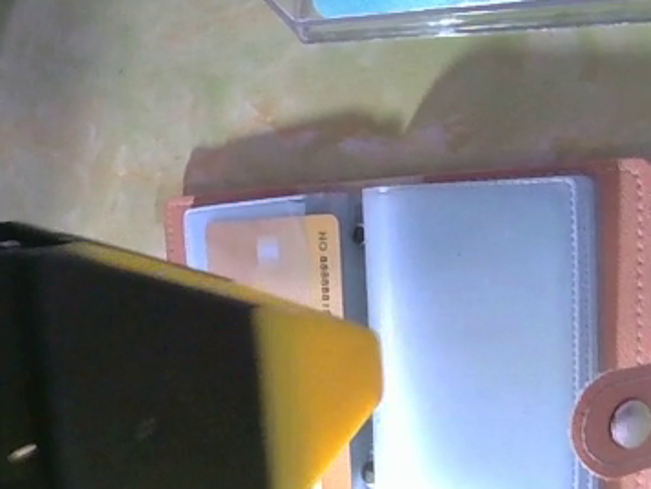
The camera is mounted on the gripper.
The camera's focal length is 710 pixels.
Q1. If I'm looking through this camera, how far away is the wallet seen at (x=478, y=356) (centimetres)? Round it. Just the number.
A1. 18

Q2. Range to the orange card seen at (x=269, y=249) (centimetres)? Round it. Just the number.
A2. 22

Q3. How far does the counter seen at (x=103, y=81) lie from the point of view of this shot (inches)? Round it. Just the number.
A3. 11

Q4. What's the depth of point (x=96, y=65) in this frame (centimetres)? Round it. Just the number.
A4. 28

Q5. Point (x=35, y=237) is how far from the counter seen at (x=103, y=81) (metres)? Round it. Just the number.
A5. 0.16

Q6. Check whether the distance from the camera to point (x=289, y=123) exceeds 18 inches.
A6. No

